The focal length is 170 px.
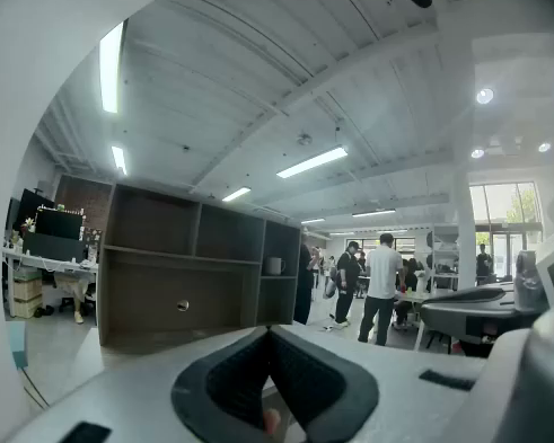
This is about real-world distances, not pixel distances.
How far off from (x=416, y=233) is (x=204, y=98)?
5969 millimetres

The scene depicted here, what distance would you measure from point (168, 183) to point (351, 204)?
201.37 inches

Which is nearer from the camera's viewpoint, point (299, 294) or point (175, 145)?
point (299, 294)

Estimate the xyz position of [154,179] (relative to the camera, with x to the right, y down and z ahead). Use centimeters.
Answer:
(-314.5, -116.8, 378.1)

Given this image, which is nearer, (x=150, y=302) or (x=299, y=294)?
(x=150, y=302)

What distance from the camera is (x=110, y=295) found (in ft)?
1.43

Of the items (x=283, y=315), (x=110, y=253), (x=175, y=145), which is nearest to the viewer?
(x=110, y=253)

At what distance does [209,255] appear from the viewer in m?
0.74

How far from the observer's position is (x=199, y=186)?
4.17 metres

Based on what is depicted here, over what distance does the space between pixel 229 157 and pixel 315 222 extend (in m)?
3.04

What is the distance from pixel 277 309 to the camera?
0.95m

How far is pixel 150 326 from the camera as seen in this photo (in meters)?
0.52

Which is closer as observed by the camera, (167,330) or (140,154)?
(167,330)

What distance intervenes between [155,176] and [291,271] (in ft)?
14.86

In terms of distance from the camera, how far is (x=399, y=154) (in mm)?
2607

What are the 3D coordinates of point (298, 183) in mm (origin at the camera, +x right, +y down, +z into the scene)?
(523, -939, 4147)

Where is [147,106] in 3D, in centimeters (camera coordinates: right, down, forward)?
(-176.2, -169.0, 181.2)

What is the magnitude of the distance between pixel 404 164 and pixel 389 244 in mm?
1684

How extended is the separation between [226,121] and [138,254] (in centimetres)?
237.3

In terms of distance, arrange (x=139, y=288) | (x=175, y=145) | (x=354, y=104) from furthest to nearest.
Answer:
(x=175, y=145) → (x=354, y=104) → (x=139, y=288)

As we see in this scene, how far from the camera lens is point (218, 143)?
2.78 meters

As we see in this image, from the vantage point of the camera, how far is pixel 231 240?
2.706 ft

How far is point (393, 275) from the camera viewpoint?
5.965 ft
